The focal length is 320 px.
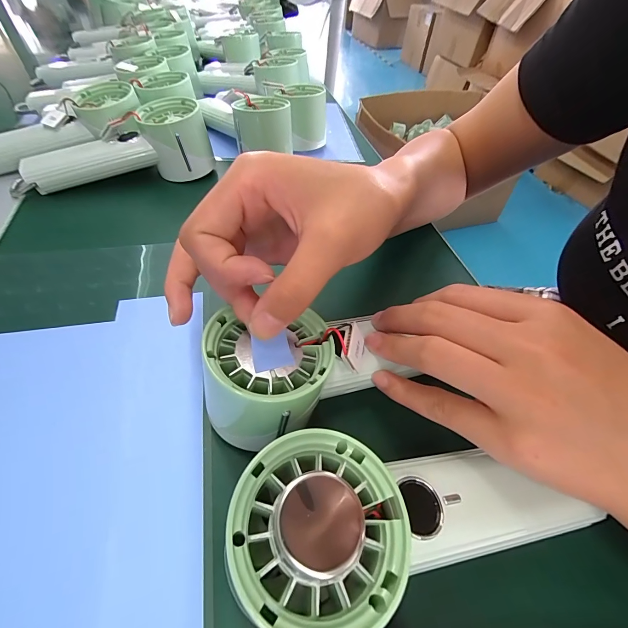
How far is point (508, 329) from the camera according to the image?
0.453ft

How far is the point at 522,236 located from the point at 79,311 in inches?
37.43

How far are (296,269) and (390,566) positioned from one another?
0.380 ft

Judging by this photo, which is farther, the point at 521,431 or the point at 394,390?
the point at 394,390

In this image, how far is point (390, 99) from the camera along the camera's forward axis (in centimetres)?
146.7

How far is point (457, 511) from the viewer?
0.137m

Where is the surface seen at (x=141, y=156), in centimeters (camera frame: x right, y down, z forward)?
(-17.3, -15.8, 32.2)

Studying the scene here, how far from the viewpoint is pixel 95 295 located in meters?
0.245

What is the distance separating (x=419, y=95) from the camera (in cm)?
153.6

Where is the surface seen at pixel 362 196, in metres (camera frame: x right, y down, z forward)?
(0.023, -0.055, 0.151)

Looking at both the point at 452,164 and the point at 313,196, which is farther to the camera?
the point at 452,164

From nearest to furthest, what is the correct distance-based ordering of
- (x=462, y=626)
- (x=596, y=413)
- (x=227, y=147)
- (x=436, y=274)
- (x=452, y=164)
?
(x=596, y=413), (x=462, y=626), (x=452, y=164), (x=436, y=274), (x=227, y=147)

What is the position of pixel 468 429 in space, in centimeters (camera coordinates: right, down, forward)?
(6.9, 5.2, 14.5)

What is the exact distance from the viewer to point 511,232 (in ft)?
2.750

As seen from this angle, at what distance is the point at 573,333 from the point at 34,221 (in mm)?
412

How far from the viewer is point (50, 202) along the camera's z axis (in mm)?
314

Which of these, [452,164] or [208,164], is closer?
[452,164]

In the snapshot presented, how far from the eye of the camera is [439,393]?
0.508ft

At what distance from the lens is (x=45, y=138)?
1.067ft

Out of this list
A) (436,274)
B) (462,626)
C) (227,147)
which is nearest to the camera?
(462,626)

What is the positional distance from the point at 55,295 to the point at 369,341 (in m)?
0.236

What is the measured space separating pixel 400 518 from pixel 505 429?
5.7 centimetres

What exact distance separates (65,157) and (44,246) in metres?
0.103
